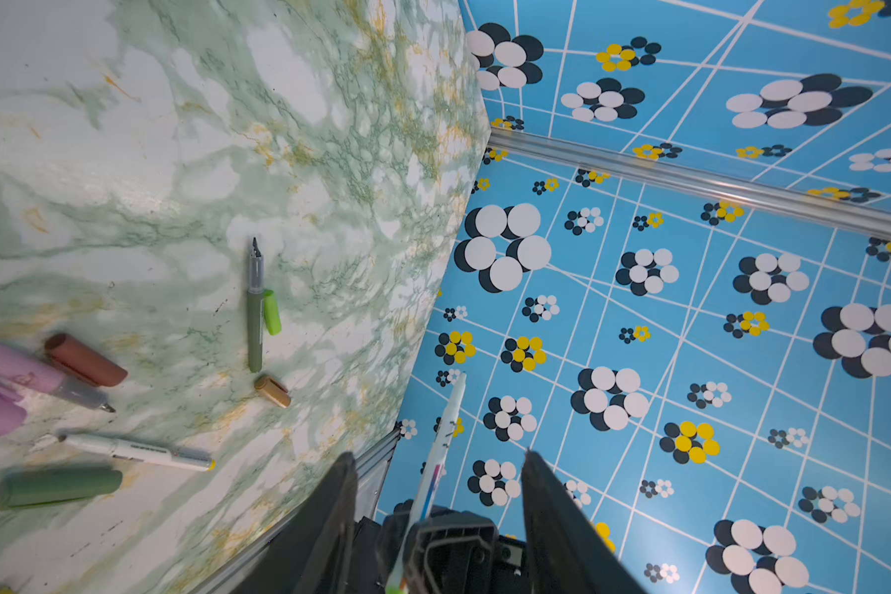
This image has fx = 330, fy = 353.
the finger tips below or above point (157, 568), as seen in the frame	above
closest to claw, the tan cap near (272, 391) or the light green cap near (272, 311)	light green cap
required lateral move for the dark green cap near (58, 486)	left
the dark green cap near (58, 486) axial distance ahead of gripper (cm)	6
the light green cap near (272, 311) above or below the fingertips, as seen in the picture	above
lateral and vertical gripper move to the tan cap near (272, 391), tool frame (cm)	left: 16, down: 16
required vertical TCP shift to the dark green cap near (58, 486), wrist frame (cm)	down: 10
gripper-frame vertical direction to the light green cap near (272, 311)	down
